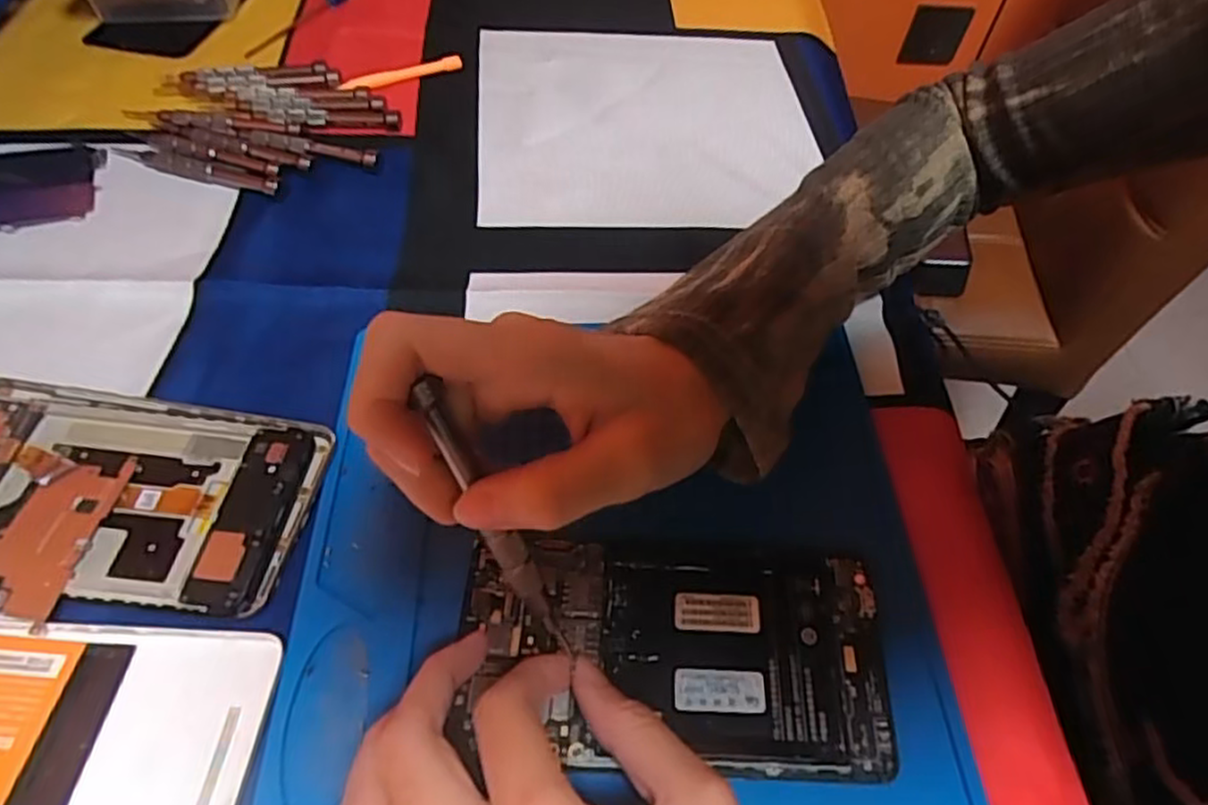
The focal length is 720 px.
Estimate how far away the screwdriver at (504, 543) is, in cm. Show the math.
Edges: (420, 378), (564, 651)
Physical span parallel to the image plane ≈ 9.0 cm
Apparent span = √((564 − 420)² + (651 − 378)²) = 309 px
Depth = focal length × physical span / apparent span = 720 × 9.0 / 309 = 21.0 cm
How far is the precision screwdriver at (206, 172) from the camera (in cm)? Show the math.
Edges: (113, 152), (278, 187)
Physical span parallel to the image plane ≈ 9.0 cm
Apparent span = √((278 − 113)² + (187 − 152)²) = 169 px
Depth = focal length × physical span / apparent span = 720 × 9.0 / 169 = 38.3 cm
